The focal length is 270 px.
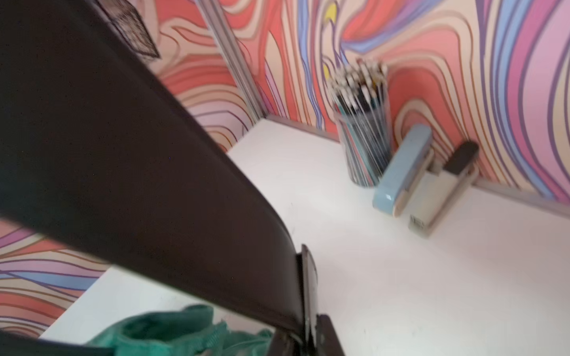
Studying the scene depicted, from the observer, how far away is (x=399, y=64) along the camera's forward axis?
1.334 ft

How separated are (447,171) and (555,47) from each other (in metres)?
0.176

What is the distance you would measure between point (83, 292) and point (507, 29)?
0.839 metres

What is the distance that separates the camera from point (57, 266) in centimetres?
54.9

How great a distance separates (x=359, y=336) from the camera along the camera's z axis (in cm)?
33.4

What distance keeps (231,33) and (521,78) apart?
22.65 inches

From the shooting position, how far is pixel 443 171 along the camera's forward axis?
38.1 centimetres

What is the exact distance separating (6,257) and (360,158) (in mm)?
628

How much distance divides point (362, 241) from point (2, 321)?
2.190 feet

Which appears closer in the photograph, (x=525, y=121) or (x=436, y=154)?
(x=525, y=121)

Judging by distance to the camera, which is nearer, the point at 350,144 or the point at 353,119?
the point at 353,119

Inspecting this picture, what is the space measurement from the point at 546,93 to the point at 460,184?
0.148m

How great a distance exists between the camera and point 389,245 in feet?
1.283

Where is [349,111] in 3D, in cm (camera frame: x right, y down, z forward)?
(9.3, -8.9, 37.4)

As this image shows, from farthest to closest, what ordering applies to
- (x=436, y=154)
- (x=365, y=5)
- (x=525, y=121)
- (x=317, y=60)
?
(x=317, y=60), (x=436, y=154), (x=365, y=5), (x=525, y=121)

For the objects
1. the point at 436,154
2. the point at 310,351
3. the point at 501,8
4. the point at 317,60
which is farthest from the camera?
the point at 317,60

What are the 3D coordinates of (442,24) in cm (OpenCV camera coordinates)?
(20.8, -18.8, 33.2)

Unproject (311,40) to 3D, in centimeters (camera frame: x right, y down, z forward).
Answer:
(5.2, -24.2, 49.9)

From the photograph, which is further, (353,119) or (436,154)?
(436,154)

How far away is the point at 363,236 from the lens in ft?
1.365

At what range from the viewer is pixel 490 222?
14.00 inches

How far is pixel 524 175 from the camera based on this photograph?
0.372m

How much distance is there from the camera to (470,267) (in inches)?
13.05
